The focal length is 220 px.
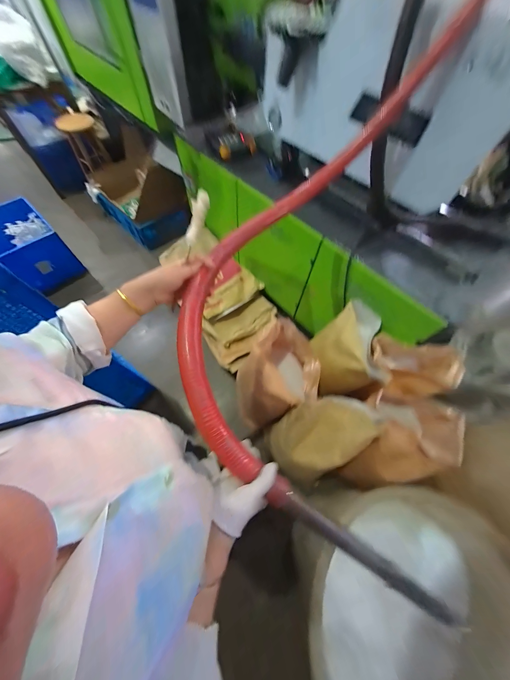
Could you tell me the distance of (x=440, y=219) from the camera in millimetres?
1001

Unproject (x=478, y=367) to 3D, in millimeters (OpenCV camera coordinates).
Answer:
(1245, 154, 1224)

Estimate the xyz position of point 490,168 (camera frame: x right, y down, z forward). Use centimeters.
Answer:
(116.7, -84.9, 109.0)

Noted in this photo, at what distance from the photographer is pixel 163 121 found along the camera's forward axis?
4.565 ft

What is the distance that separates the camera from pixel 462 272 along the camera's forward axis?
3.083 feet

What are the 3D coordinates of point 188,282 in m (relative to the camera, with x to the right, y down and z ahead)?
(-0.133, -0.115, 0.440)

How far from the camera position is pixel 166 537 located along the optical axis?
0.689ft

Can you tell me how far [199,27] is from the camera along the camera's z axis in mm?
1184

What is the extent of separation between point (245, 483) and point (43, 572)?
0.319m

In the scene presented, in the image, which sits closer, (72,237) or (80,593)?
(80,593)

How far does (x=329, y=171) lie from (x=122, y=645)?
0.920 metres

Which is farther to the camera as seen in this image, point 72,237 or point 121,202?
point 121,202

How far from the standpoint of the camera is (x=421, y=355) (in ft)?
3.435

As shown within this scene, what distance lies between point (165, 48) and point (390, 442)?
2.207 meters

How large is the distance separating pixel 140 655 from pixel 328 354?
975 mm

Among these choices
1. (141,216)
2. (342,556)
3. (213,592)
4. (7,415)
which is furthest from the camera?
(141,216)

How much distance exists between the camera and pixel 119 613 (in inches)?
6.28

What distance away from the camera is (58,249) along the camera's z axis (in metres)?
1.651

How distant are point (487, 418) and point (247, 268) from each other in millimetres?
1670

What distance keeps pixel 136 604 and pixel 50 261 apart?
2.220m

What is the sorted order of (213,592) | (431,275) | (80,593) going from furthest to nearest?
(431,275)
(213,592)
(80,593)

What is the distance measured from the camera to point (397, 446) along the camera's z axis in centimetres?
100.7

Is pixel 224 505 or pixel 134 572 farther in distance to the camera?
pixel 224 505
